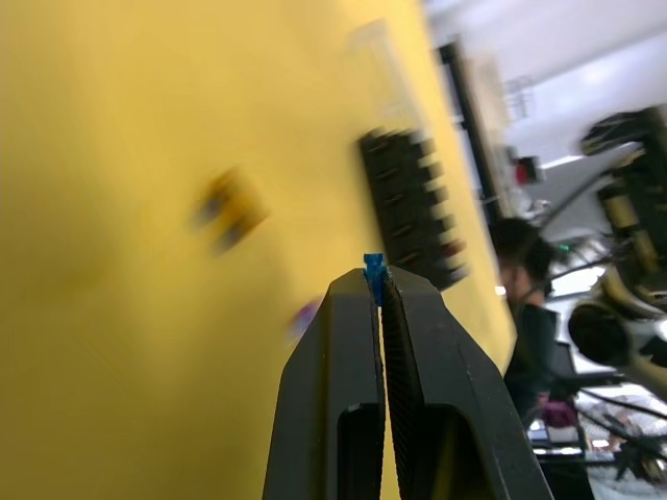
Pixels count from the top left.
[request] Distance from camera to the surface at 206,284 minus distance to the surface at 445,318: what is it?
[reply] 0.038m
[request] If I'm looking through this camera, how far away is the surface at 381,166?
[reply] 0.227m
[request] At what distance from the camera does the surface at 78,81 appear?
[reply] 0.093m
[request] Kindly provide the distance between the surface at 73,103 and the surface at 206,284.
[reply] 0.053m
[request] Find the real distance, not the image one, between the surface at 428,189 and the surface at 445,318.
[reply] 0.164m
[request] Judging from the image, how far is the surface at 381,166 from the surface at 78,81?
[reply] 0.159m
